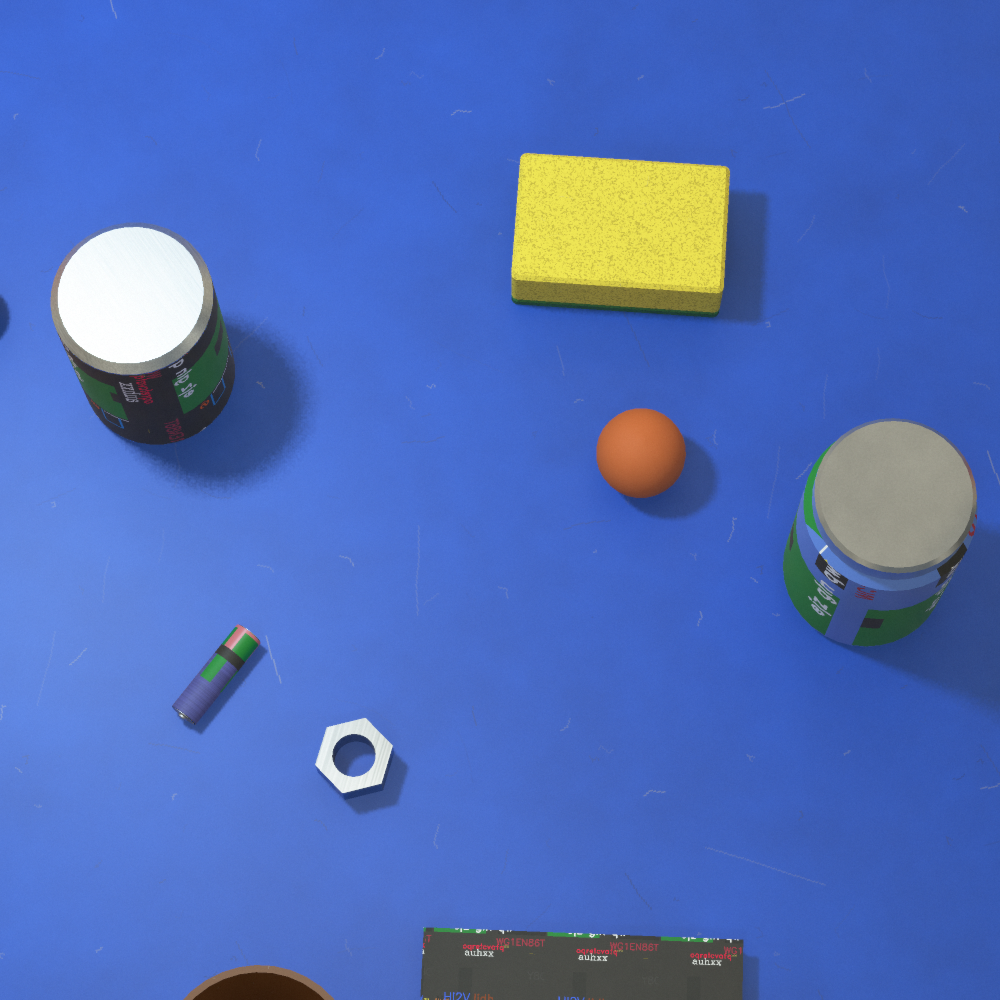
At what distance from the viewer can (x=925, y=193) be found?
4.587 feet

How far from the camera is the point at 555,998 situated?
4.167 ft

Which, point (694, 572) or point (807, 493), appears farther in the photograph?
point (694, 572)

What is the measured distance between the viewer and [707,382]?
4.494 feet

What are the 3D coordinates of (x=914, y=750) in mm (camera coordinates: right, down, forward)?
(195, 118, 1316)

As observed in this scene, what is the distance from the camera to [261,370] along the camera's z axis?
1.373m

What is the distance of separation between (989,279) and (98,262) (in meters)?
0.439

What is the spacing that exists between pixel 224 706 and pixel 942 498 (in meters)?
0.353

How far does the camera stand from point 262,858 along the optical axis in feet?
4.275

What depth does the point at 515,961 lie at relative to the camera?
1.275 m

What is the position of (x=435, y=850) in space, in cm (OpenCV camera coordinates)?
(-3.0, 16.3, 130.3)

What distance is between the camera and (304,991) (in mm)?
1189

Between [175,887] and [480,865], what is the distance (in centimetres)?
14.2

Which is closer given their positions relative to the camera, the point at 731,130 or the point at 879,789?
the point at 879,789

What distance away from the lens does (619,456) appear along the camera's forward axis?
1319 mm

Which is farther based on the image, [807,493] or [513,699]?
[513,699]

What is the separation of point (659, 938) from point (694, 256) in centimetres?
32.6
